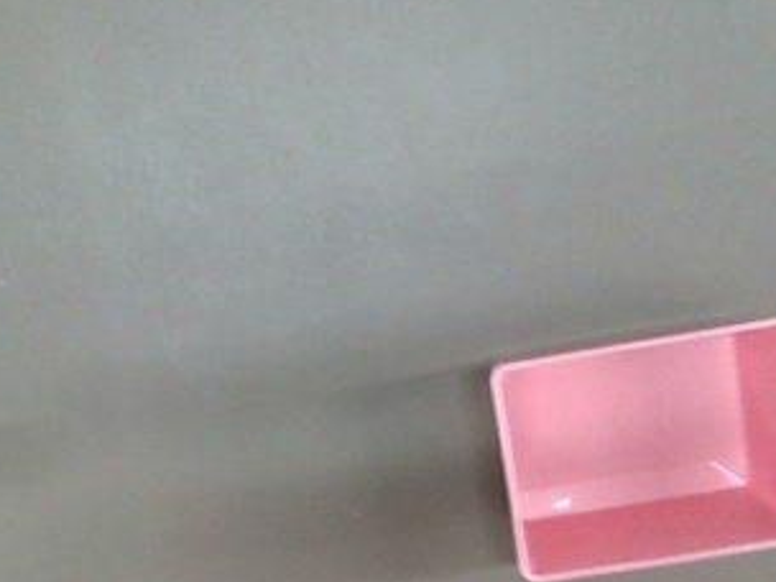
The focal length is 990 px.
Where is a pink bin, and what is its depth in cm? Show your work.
Position in the image: (652, 453)
Edges: (646, 341), (680, 560)
Span in pixels = √((680 − 646)² + (560 − 341)²) = 222 px
Real span ≈ 11.8 cm
Depth = focal length × real span / span in pixels = 990 × 11.8 / 222 = 52.6 cm
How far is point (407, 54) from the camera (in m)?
0.508
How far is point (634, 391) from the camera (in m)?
0.529
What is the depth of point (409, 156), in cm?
51.6
